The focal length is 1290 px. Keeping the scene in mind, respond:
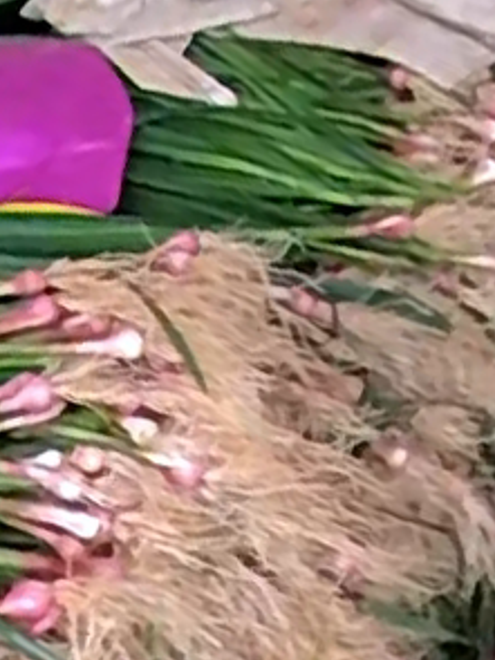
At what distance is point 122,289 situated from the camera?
603mm

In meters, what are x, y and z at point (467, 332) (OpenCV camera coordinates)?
(0.144, 0.002, 0.856)

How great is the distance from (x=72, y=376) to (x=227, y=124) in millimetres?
346

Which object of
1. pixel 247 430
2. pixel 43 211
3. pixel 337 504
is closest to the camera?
pixel 247 430

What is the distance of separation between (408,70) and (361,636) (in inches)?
15.79

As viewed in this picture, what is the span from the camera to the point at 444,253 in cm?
83.9

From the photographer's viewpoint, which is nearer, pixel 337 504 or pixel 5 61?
pixel 337 504

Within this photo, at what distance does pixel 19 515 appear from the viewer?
0.618 meters

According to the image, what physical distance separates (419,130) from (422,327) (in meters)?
0.151

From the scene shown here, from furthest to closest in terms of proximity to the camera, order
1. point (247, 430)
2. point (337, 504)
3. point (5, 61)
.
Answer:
point (5, 61)
point (337, 504)
point (247, 430)

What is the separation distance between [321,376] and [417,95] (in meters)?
0.234

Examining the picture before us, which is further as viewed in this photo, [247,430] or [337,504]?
[337,504]

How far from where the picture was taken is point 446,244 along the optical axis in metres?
0.837

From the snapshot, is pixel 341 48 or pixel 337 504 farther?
pixel 341 48

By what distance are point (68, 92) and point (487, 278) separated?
305 millimetres

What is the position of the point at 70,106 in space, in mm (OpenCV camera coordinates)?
(-117, -148, 849)

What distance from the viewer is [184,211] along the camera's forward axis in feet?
2.882

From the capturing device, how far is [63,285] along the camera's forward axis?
1.974 feet

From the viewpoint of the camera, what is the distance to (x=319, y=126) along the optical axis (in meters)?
0.887

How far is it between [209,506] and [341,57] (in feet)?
1.421

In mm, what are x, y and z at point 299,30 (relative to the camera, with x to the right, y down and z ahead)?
(38, -221, 956)

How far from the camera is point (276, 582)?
25.88 inches

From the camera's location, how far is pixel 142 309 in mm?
600
